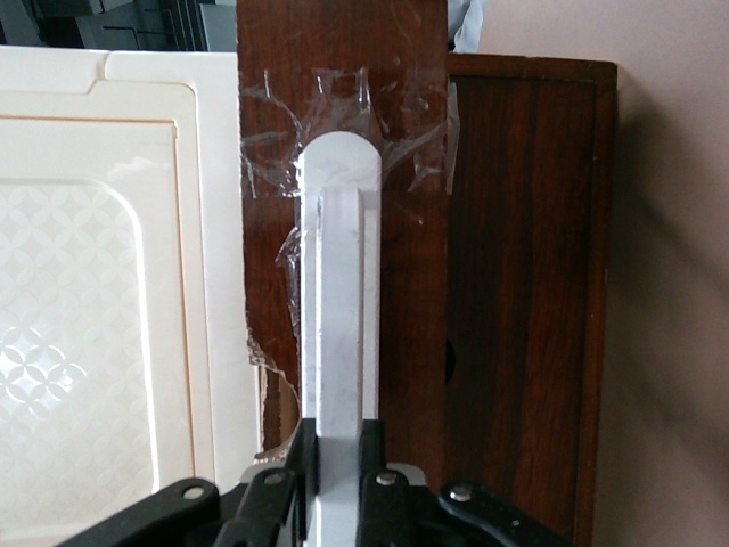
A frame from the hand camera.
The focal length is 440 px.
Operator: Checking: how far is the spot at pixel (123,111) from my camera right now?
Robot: 229 mm.
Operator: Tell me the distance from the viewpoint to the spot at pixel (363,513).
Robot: It's about 94 mm away.
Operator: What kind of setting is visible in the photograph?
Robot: The setting appears to be an indoor space with wood-grain furniture beside a plain pale wall.
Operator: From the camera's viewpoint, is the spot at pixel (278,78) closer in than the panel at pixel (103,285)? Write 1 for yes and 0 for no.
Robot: 1
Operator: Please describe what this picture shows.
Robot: A white bar with a rounded end, held among black jointed parts, extends in front of a dark reddish-brown wood-grain surface with clear tape on it, beside a cream-coloured patterned panel.
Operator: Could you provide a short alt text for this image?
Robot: White bar before taped, dark wood-grain furniture
